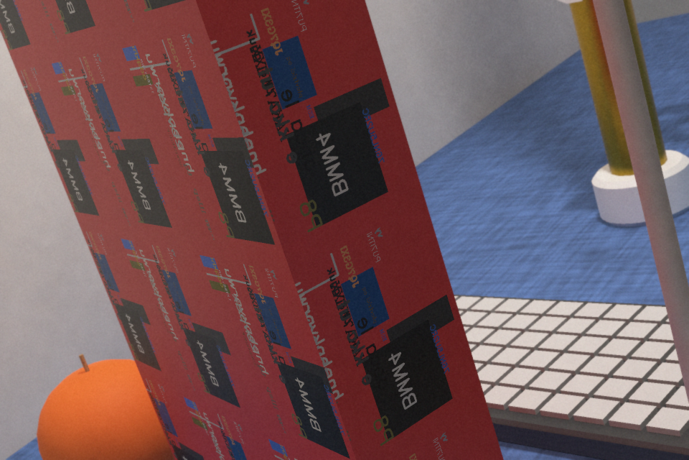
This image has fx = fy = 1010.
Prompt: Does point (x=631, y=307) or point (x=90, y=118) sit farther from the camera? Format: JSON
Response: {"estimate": "point (x=631, y=307)"}

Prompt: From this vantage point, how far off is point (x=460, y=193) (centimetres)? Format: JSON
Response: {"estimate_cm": 93.8}

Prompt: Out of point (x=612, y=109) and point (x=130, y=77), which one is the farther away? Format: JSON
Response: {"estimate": "point (x=612, y=109)"}

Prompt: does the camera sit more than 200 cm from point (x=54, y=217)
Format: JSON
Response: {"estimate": false}

